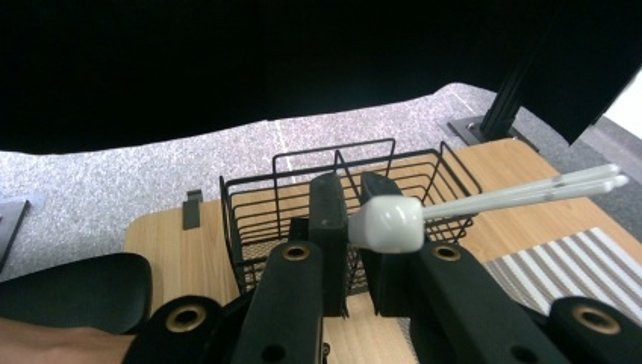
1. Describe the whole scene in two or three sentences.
A black gripper is holding a white object with a long, thin, pale handle over a wooden table. A black wire basket sits on the table, with a grey and white striped cloth to the right. Speckled grey flooring is visible beyond the table, and part of a person's arm shows at the lower left.
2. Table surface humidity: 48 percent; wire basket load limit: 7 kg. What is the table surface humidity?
The table surface humidity is 48 percent.
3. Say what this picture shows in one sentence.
A black gripper holds a white object with a long pale handle above a black wire basket on a wooden table.
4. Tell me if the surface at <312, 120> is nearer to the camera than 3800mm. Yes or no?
Yes
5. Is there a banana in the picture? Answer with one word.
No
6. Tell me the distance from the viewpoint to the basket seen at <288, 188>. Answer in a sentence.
Looking through the camera, the basket seen at <288, 188> is about 452mm away.
